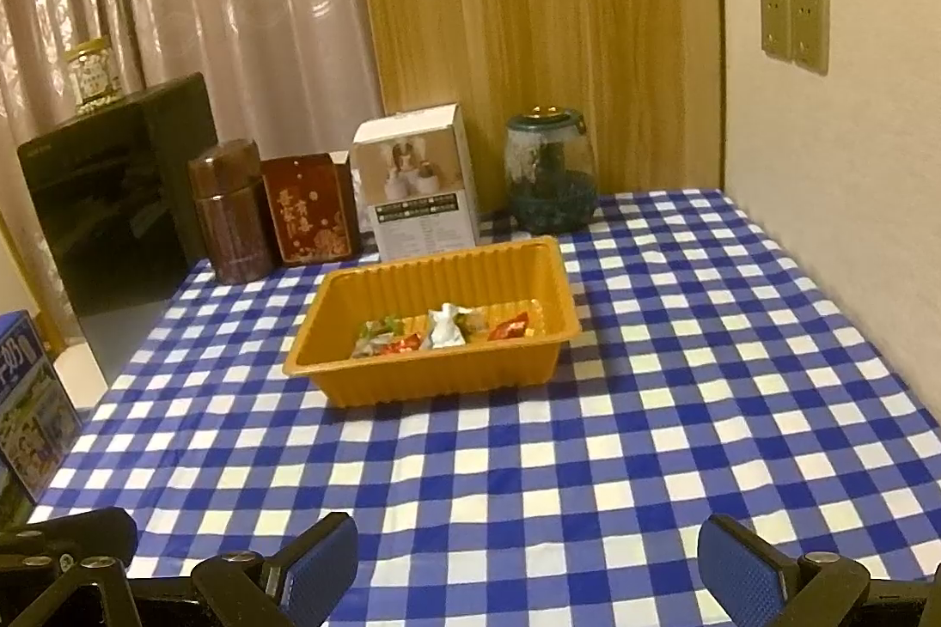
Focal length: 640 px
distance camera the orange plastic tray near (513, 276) I'd say 72.8cm.
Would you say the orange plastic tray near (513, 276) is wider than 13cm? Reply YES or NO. YES.
